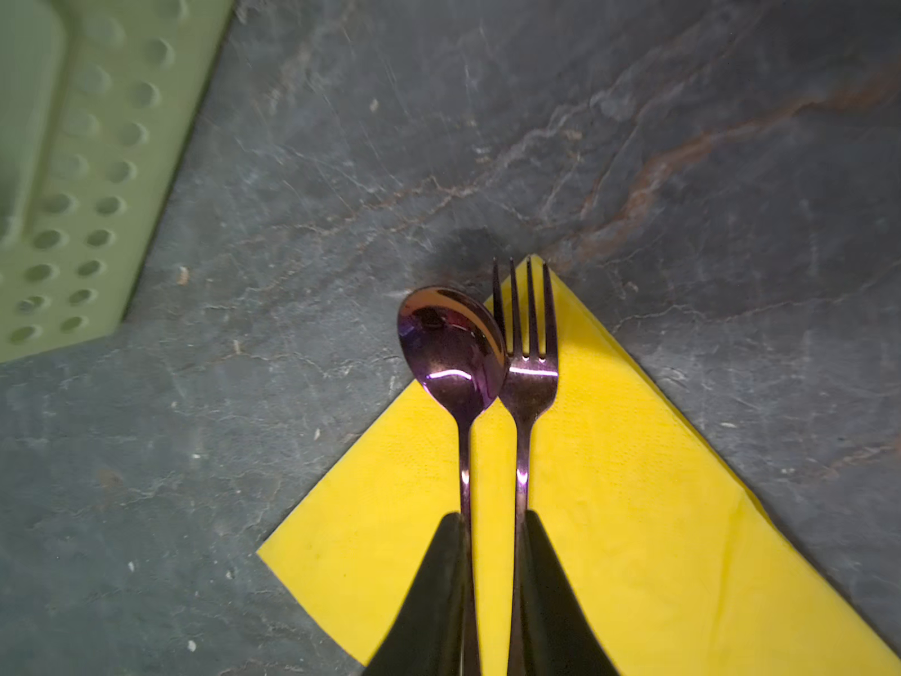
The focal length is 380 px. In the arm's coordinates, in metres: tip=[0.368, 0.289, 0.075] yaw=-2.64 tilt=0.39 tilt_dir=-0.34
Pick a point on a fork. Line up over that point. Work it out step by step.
Fork: at (529, 388)
Going straight down, the gripper lands at: (524, 435)
Error right in the picture: about 0.001 m
Error up in the picture: about 0.019 m
Picture right, in the arm's axes = (cos(yaw), sin(yaw)) = (cos(-2.64), sin(-2.64)) = (-0.877, -0.481)
Picture up, in the arm's axes = (-sin(yaw), cos(yaw)) = (0.481, -0.877)
Move = error right * picture right + error up * picture up = 0.001 * (-0.877, -0.481) + 0.019 * (0.481, -0.877) = (0.008, -0.017) m
Target = tip + move = (0.368, 0.289) + (0.008, -0.017) = (0.376, 0.272) m
Length of the move = sqrt(0.008^2 + (-0.017)^2) = 0.019 m
Lined up already (within 0.02 m)? 0.019 < 0.02, so yes
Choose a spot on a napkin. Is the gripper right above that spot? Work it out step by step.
Napkin: at (699, 595)
Going straight down, the gripper lands at: (524, 435)
Error right in the picture: about 0.068 m
Error up in the picture: about -0.055 m
Picture right, in the arm's axes = (cos(yaw), sin(yaw)) = (cos(-2.64), sin(-2.64)) = (-0.877, -0.481)
Picture up, in the arm's axes = (-sin(yaw), cos(yaw)) = (0.481, -0.877)
Move = error right * picture right + error up * picture up = 0.068 * (-0.877, -0.481) + (-0.055) * (0.481, -0.877) = (-0.086, 0.016) m
Target = tip + move = (0.368, 0.289) + (-0.086, 0.016) = (0.282, 0.305) m
Length of the move = sqrt((-0.086)^2 + 0.016^2) = 0.087 m
Lined up (within 0.02 m)? 0.087 >= 0.02, so no
